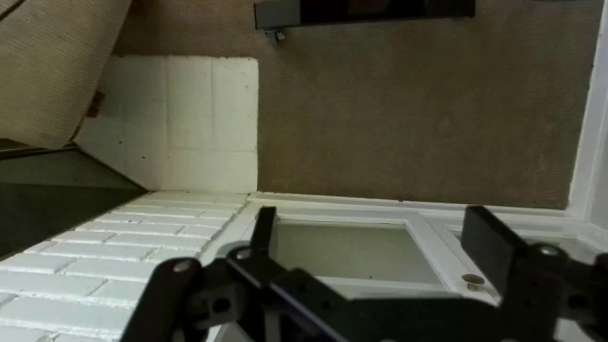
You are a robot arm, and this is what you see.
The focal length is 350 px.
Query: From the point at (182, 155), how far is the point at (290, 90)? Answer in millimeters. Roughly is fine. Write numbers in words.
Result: Three hundred sixty-one millimetres
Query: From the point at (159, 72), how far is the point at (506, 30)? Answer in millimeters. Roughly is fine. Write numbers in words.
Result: Nine hundred nine millimetres
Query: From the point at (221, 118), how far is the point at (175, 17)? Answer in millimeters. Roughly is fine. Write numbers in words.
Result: Two hundred eighty-nine millimetres
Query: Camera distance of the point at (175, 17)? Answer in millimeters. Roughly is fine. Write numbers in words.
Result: Nine hundred twenty-nine millimetres
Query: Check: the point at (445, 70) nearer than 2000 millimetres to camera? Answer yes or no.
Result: Yes
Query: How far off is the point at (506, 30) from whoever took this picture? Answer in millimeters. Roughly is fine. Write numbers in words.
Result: Eight hundred seventy millimetres
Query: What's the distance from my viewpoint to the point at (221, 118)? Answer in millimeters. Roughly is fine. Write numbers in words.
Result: Nine hundred sixty-four millimetres
